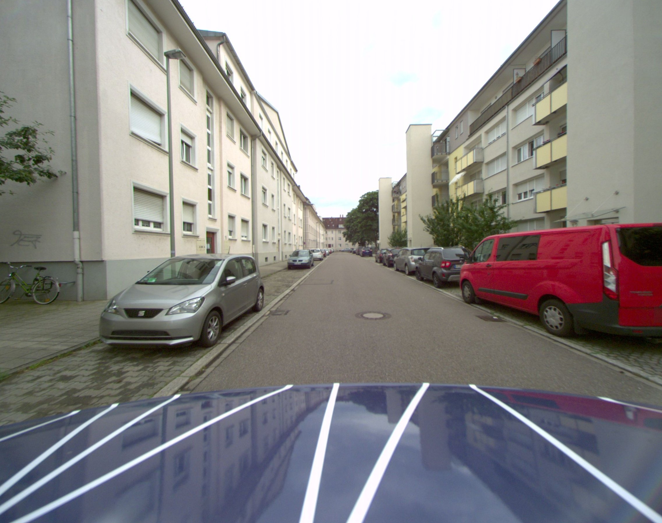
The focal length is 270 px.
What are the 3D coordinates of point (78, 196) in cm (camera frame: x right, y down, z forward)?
(-682, -176, 724)

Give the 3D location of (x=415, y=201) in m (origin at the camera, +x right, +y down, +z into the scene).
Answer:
(10.19, -7.31, 31.58)

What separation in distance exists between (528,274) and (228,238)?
1466 centimetres

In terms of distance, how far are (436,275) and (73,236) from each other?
38.3ft

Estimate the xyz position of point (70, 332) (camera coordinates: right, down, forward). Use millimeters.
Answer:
(-5049, 1364, 5309)

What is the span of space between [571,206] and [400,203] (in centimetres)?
4795

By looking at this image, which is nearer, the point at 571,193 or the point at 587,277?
the point at 587,277

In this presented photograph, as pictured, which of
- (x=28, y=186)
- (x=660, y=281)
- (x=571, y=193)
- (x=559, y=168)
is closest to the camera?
(x=660, y=281)

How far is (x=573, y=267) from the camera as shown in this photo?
168 inches

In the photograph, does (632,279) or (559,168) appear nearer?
(632,279)

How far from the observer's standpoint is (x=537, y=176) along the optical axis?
16.8 m

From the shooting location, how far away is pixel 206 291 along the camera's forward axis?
15.0 ft

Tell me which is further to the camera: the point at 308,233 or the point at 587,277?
the point at 308,233

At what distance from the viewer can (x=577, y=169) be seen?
9542 millimetres

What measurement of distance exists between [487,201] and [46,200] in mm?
22558

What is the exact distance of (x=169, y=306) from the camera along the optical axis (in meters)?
4.04

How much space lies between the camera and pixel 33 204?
727cm

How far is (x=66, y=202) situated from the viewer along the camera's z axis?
7265 mm

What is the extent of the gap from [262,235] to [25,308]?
47.6 feet

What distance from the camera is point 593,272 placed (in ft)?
13.0

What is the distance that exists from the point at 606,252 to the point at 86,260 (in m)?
11.3

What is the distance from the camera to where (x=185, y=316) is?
4165 mm

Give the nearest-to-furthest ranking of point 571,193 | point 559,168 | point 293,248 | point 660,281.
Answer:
point 660,281
point 571,193
point 559,168
point 293,248
